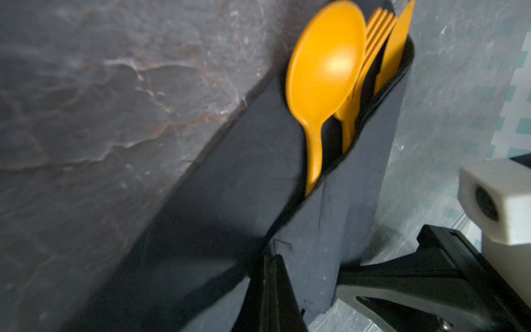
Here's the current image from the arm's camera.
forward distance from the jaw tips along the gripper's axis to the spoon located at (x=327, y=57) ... 2 centimetres.
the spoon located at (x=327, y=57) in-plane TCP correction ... Right by 2 centimetres, up by 9 centimetres.
